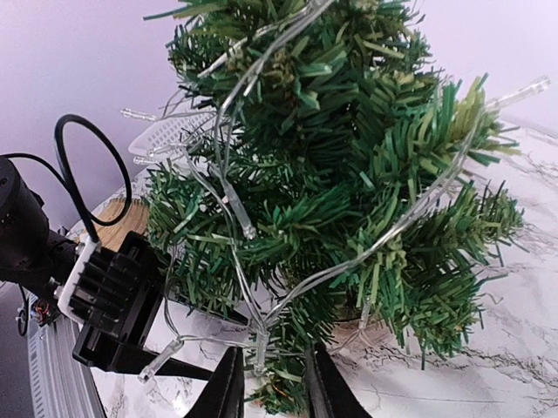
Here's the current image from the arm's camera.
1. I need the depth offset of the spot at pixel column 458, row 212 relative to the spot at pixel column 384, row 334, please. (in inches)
-5.4 inches.
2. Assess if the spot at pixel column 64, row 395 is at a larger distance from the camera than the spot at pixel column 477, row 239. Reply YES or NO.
YES.
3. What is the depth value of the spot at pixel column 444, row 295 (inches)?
4.1 inches.
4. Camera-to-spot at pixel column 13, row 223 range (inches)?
5.2 inches.
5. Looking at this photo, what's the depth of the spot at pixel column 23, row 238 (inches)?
5.7 inches.
